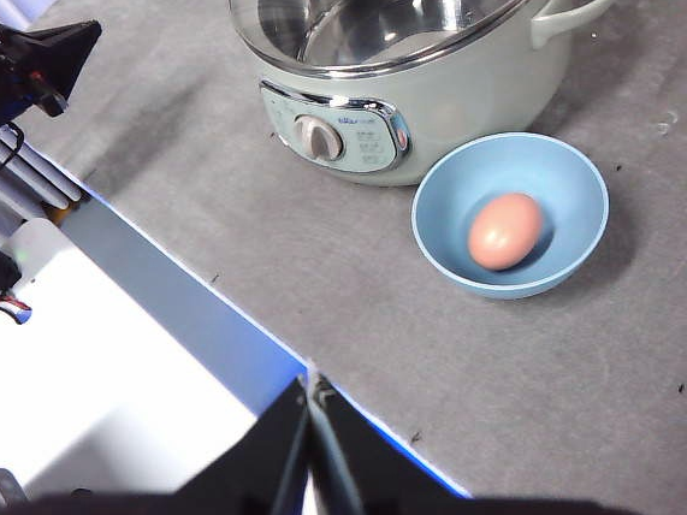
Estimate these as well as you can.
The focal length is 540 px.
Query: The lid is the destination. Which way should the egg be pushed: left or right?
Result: Left
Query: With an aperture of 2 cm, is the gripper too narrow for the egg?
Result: Yes
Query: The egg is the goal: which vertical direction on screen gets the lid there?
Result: Down
